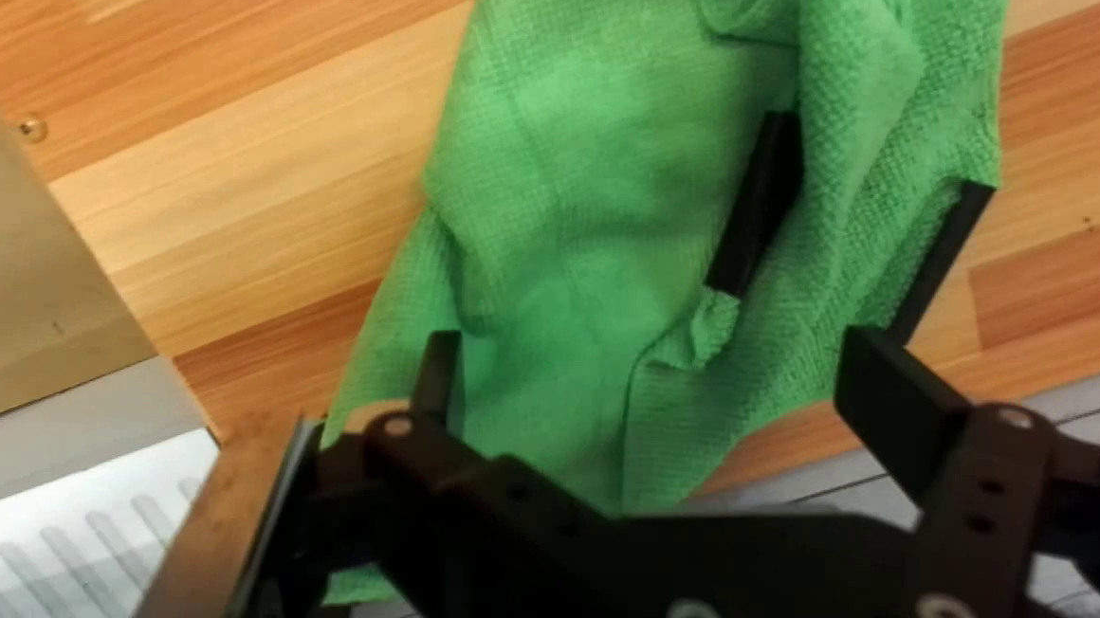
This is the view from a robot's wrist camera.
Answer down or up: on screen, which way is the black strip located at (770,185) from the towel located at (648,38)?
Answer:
down
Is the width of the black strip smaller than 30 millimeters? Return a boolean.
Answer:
True
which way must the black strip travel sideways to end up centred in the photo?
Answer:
left
